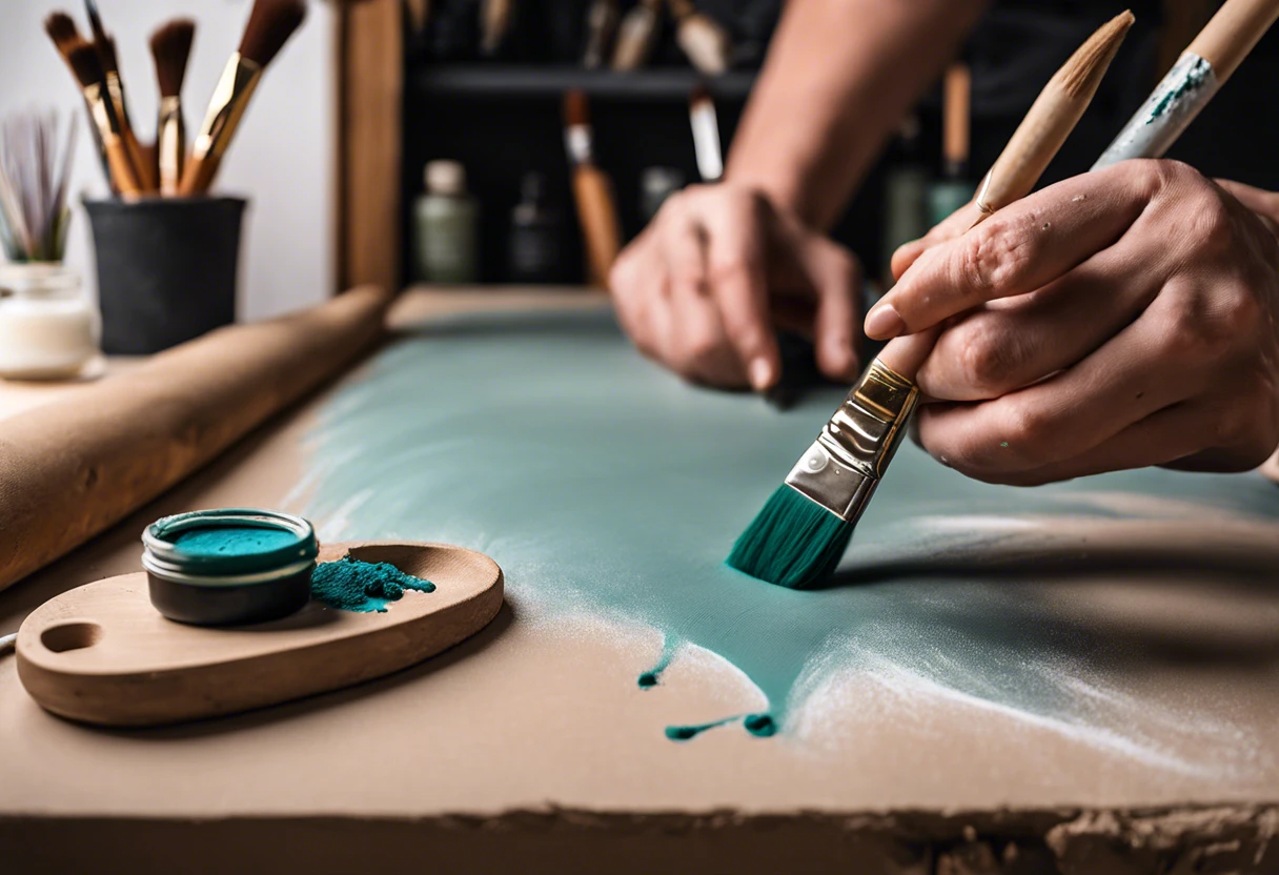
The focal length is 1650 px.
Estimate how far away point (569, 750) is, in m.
0.444
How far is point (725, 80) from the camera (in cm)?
144.5
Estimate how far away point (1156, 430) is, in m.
0.560
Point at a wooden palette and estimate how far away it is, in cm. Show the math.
Position in the image: (241, 664)
Endpoints: (18, 675), (502, 598)
Apparent span = sqrt((502 - 18)^2 + (675 - 598)^2) = 490 px
Physical span ≈ 13.9 cm
Distance from the camera = focal length * physical span / apparent span = 1650 * 13.9 / 490 = 46.8 cm
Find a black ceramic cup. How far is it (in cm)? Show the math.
Position in the image: (165, 269)
Endpoints: (113, 353), (208, 197)
Apparent span = sqrt((208 - 113)^2 + (353 - 197)^2) = 183 px
Physical span ≈ 10.5 cm
Distance from the camera = focal length * physical span / apparent span = 1650 * 10.5 / 183 = 94.7 cm
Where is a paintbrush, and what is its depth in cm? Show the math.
Position in the image: (887, 389)
Endpoints: (769, 578), (1122, 16)
Apparent span = sqrt((1122 - 769)^2 + (578 - 16)^2) = 664 px
Physical span ≈ 22.6 cm
Distance from the camera = focal length * physical span / apparent span = 1650 * 22.6 / 664 = 56.2 cm
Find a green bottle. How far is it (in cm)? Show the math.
Position in the image: (446, 228)
Endpoints: (444, 161), (448, 283)
Apparent span = sqrt((448 - 444)^2 + (283 - 161)^2) = 122 px
Physical span ≈ 10.9 cm
Distance from the camera = focal length * physical span / apparent span = 1650 * 10.9 / 122 = 147.4 cm
